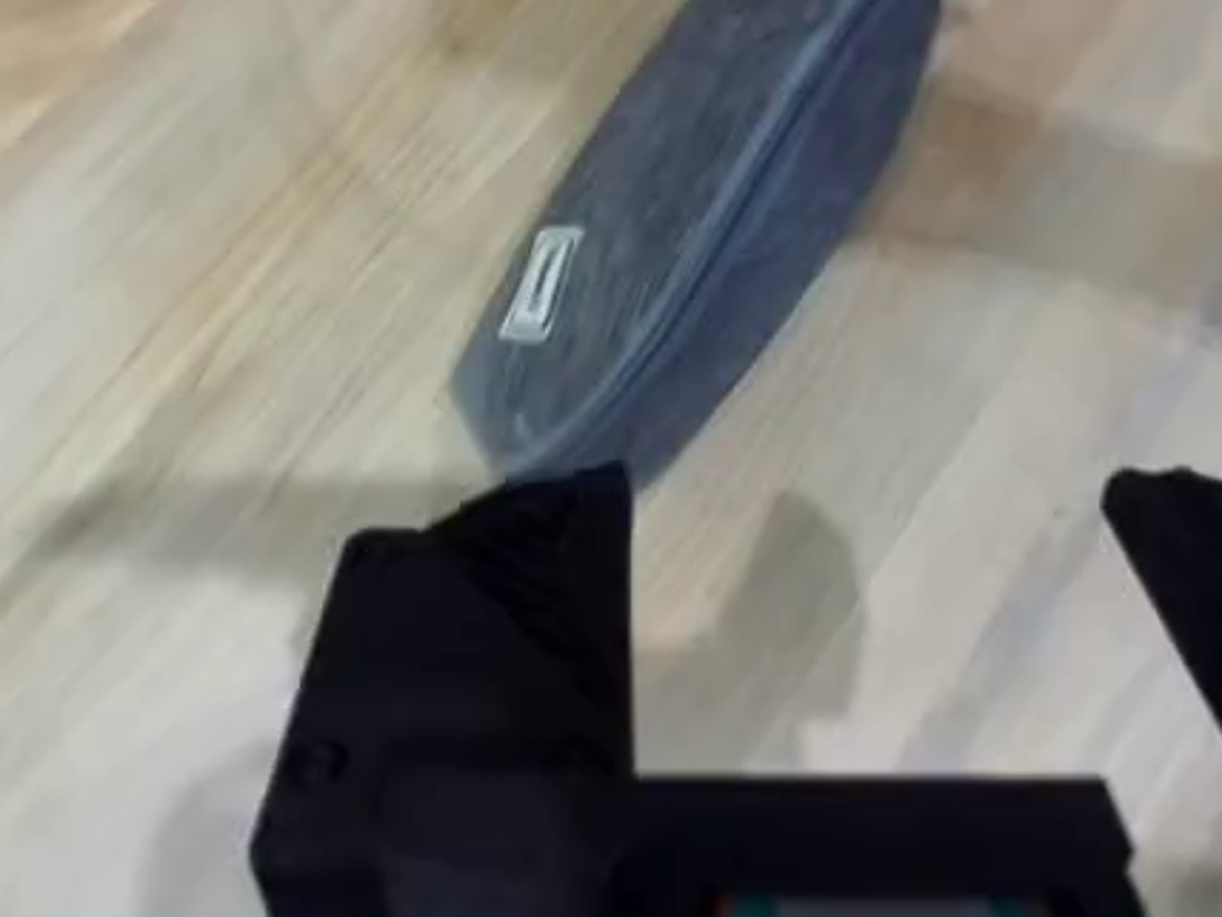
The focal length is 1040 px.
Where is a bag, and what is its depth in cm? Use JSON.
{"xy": [700, 175], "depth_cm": 29.7}
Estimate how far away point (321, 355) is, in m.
0.346
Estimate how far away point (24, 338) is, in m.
0.326
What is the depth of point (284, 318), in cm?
34.5
